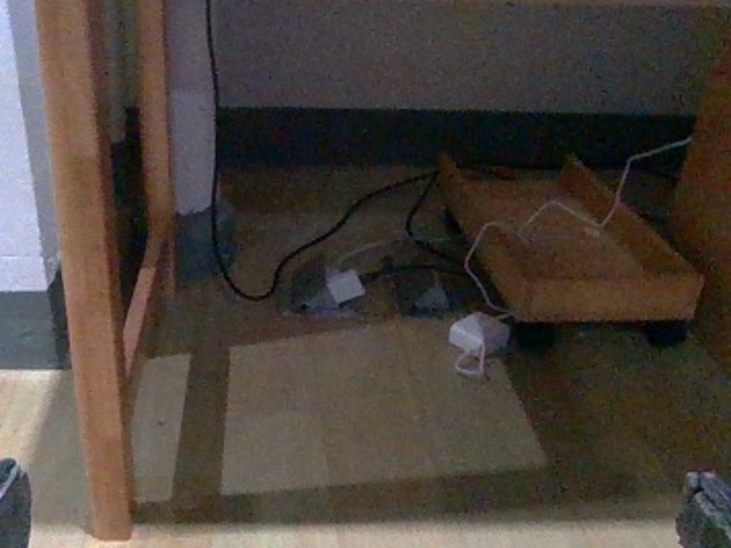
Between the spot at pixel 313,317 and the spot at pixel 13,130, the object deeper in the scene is the spot at pixel 313,317.
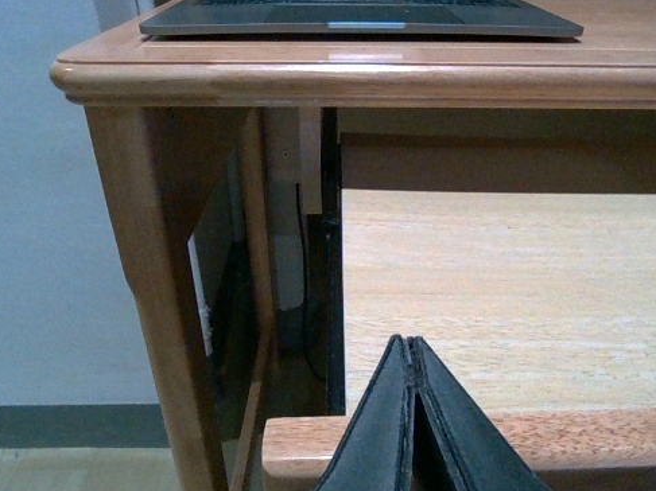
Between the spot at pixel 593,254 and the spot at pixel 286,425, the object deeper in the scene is the spot at pixel 593,254.
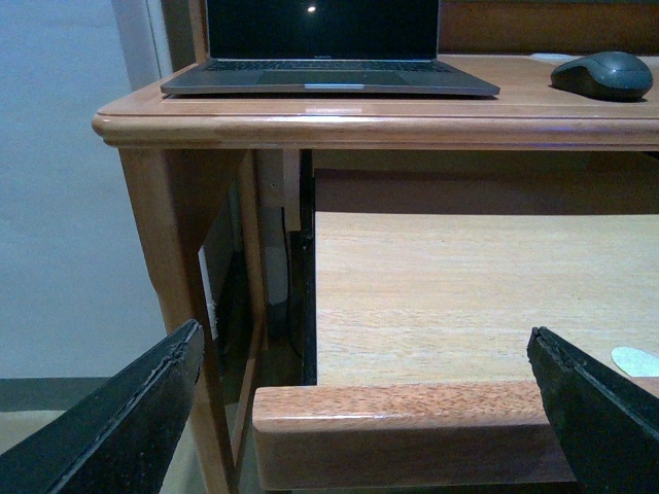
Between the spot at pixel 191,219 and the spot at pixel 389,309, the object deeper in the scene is the spot at pixel 191,219.
